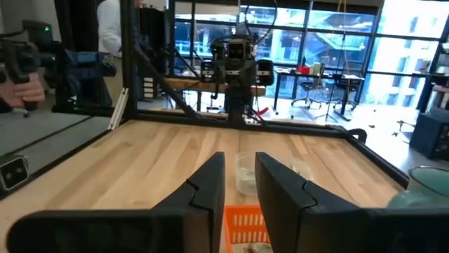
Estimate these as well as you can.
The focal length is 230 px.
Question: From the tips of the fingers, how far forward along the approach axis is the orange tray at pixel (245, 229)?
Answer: Roughly 5.4 in.

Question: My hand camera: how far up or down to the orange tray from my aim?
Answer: 7.0 in down.

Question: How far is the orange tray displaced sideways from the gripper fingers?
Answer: 0.7 in to the right.

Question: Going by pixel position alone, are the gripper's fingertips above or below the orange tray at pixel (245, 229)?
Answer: Above.

